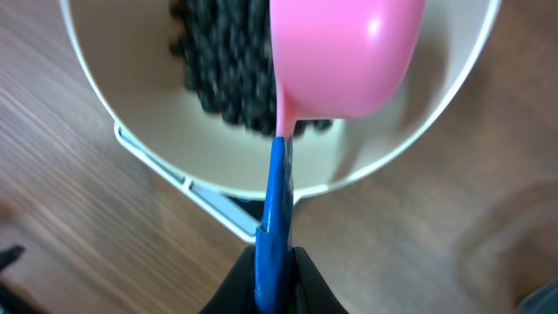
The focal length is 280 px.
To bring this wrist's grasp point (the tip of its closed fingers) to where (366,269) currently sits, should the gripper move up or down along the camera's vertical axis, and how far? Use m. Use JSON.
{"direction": "down", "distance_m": 0.062}

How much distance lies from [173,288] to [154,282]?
0.066 ft

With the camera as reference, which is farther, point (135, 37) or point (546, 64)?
point (546, 64)

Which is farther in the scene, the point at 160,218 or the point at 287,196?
the point at 160,218

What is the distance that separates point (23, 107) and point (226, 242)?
8.88 inches

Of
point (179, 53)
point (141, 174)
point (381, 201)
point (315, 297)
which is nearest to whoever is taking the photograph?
point (315, 297)

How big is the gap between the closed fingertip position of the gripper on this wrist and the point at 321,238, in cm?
15.5

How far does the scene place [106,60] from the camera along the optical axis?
134mm

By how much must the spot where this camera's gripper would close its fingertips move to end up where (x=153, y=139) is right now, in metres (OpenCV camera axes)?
(-0.059, -0.043, 0.040)

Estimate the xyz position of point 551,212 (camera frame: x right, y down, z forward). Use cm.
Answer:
(20.1, 4.1, 20.4)

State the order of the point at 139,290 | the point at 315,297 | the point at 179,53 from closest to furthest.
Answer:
the point at 315,297 < the point at 179,53 < the point at 139,290

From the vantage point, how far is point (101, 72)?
0.13m

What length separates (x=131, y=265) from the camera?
28.5cm

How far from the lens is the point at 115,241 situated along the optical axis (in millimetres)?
281

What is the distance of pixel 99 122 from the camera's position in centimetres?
24.9

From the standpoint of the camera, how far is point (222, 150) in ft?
0.51

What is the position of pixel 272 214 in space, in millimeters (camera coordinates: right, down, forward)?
(-1, 15, 75)

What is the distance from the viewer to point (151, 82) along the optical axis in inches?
6.06

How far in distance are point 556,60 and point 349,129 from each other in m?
0.15

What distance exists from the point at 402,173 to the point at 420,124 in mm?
117

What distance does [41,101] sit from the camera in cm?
25.4

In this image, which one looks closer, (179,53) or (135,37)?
(135,37)

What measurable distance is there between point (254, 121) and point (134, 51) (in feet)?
0.24

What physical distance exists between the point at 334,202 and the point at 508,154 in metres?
0.13

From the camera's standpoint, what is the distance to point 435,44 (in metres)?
0.12

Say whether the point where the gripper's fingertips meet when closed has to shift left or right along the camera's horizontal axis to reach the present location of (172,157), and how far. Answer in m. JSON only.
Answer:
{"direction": "left", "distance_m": 0.049}

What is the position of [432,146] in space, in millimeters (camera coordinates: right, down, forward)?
(115, -8, 207)
